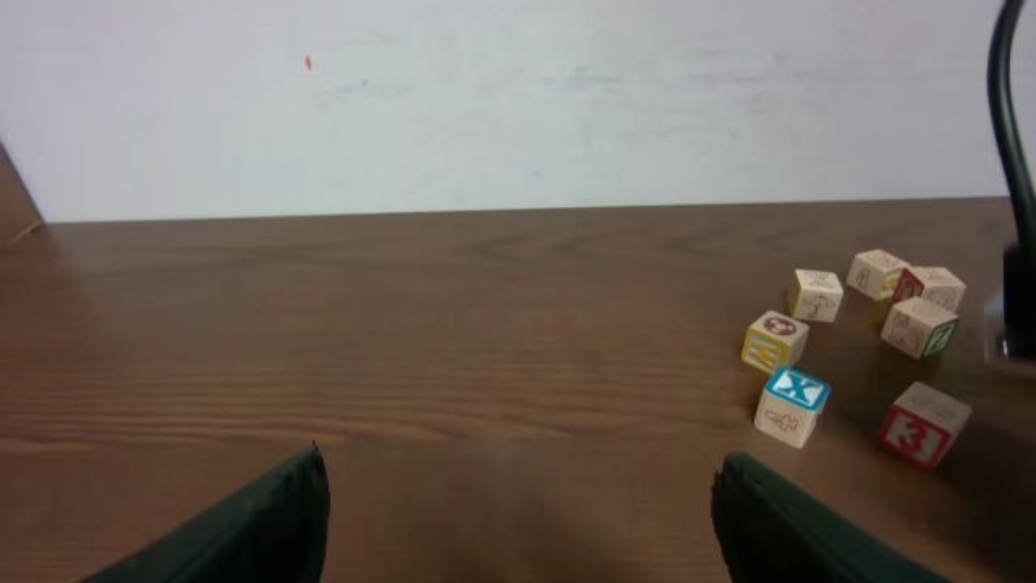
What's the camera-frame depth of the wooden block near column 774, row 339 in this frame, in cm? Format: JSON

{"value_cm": 34.5}

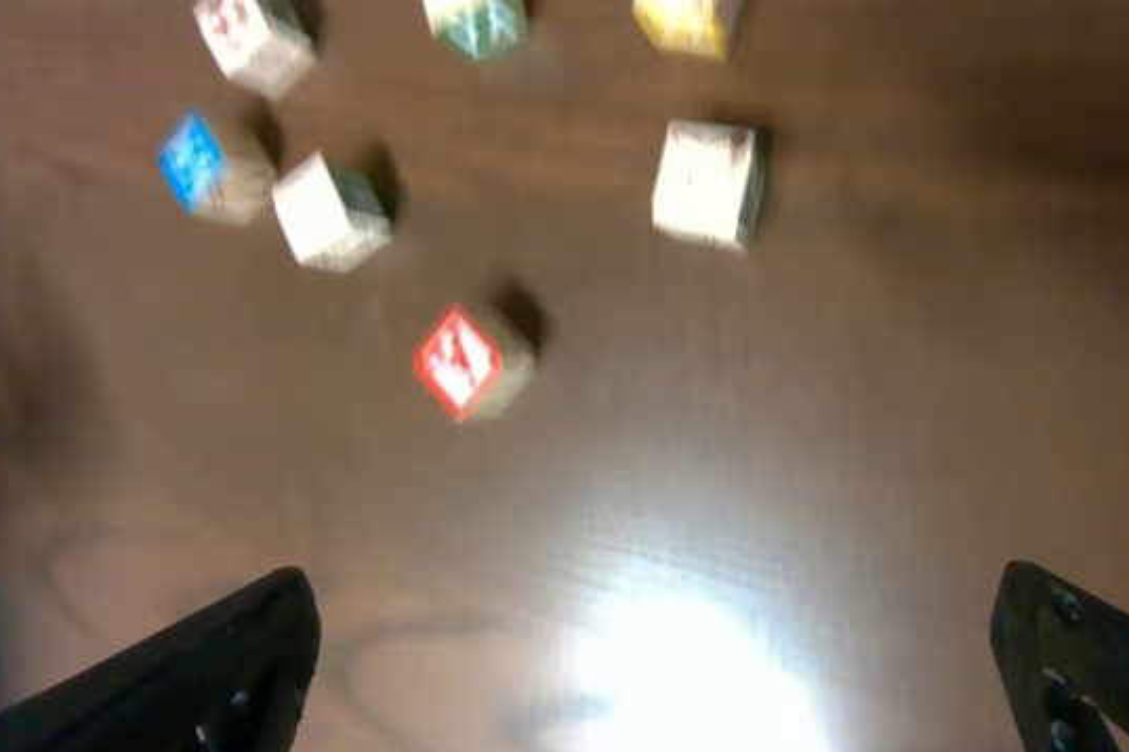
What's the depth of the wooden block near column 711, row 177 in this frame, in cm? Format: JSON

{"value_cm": 22.7}

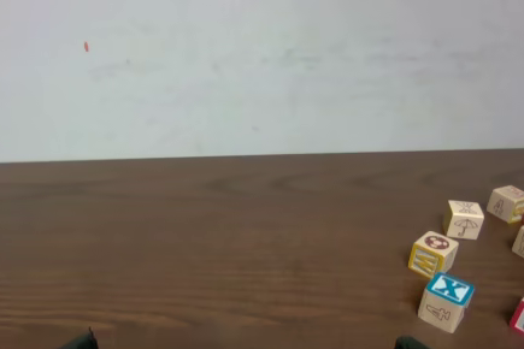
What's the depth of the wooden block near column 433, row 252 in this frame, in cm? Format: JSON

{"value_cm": 34.5}

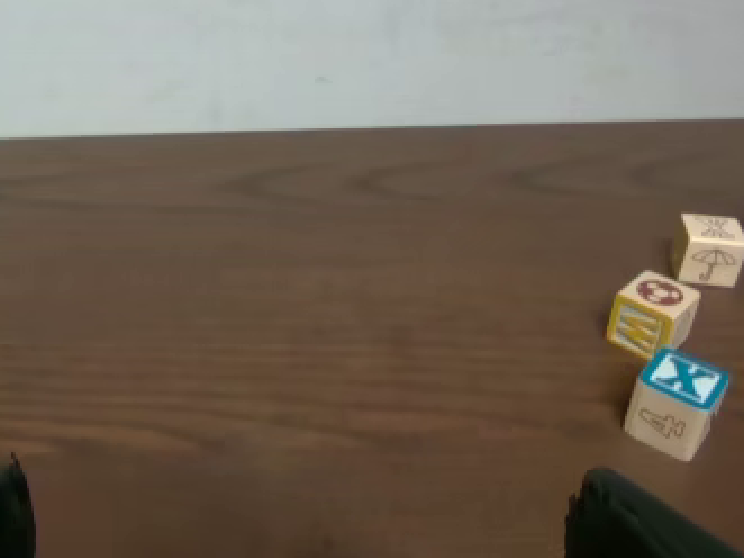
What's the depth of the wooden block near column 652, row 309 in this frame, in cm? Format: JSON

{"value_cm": 34.5}

